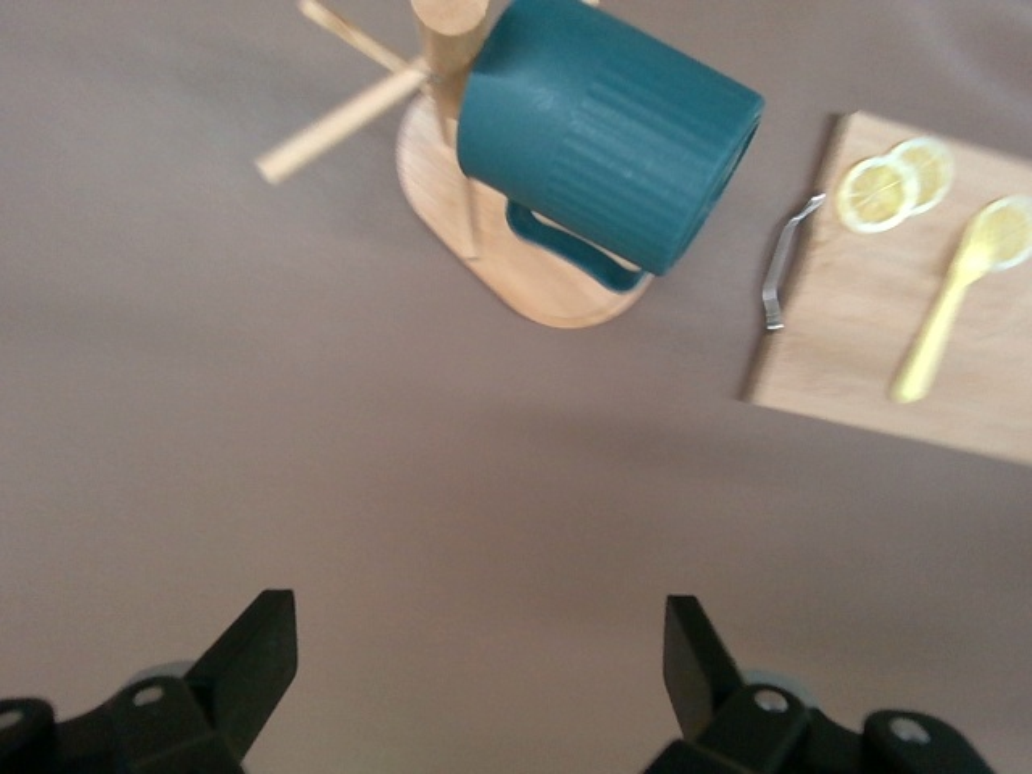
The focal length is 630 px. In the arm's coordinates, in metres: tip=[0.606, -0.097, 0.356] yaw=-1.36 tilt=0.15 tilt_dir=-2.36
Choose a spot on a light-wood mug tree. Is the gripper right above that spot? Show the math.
Light-wood mug tree: at (545, 289)
Going straight down, the gripper lands at: (473, 379)
Offset right in the image ≈ 0.059 m
Offset up in the image ≈ 0.072 m
Image right, in the arm's axes = (cos(yaw), sin(yaw)) = (cos(-1.36), sin(-1.36)) = (0.209, -0.978)
Image up, in the arm's axes = (-sin(yaw), cos(yaw)) = (0.978, 0.209)
Move = offset right * image right + offset up * image up = 0.059 * (0.209, -0.978) + 0.072 * (0.978, 0.209) = (0.083, -0.043) m
Target = tip + move = (0.606, -0.097) + (0.083, -0.043) = (0.689, -0.140) m
Length of the move = sqrt(0.083^2 + (-0.043)^2) = 0.093 m
Lined up (within 0.02 m)? 0.093 >= 0.02, so no
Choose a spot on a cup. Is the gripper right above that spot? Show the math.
Cup: at (610, 137)
Going straight down, the gripper lands at: (473, 379)
Offset right in the image ≈ 0.051 m
Offset up in the image ≈ 0.136 m
Image right, in the arm's axes = (cos(yaw), sin(yaw)) = (cos(-1.36), sin(-1.36)) = (0.209, -0.978)
Image up, in the arm's axes = (-sin(yaw), cos(yaw)) = (0.978, 0.209)
Move = offset right * image right + offset up * image up = 0.051 * (0.209, -0.978) + 0.136 * (0.978, 0.209) = (0.144, -0.021) m
Target = tip + move = (0.606, -0.097) + (0.144, -0.021) = (0.750, -0.118) m
Length of the move = sqrt(0.144^2 + (-0.021)^2) = 0.146 m
Lined up (within 0.02 m)? 0.146 >= 0.02, so no
